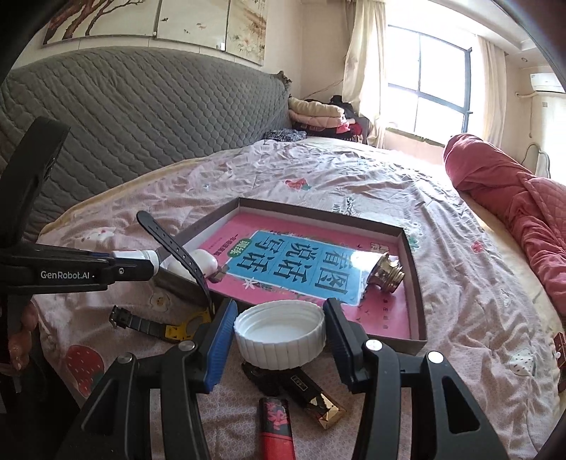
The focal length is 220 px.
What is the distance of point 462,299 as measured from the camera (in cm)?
21.7

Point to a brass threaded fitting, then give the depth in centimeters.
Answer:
(385, 276), 21.2 centimeters

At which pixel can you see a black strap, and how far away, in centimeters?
(169, 243), 15.0 centimeters

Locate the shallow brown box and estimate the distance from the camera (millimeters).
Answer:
(318, 212), 358 millimeters

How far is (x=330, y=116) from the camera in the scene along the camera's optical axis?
1.612m

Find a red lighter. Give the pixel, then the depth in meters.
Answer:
[276,425], 0.116 meters

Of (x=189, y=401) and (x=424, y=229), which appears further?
(x=424, y=229)

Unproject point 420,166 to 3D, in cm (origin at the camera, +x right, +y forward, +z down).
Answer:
(82.4, 103.0, -48.1)

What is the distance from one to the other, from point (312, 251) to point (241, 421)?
9.05 inches

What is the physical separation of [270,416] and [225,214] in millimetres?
319

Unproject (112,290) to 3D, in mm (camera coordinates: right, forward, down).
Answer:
(-211, 208, 54)

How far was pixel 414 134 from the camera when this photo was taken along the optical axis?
7.054 ft

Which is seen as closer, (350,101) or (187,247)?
(187,247)

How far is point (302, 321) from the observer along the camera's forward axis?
0.117 m

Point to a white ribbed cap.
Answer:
(279, 335)

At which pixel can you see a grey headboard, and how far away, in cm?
(141, 124), 56.0 cm

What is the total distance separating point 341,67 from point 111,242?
3.029m

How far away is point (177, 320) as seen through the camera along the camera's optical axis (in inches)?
7.89

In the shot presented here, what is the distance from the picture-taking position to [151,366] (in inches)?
2.53

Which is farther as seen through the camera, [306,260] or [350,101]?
[350,101]

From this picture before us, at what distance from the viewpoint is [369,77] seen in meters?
1.838

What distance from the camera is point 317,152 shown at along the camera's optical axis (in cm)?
94.2

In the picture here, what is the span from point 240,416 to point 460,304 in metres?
0.290
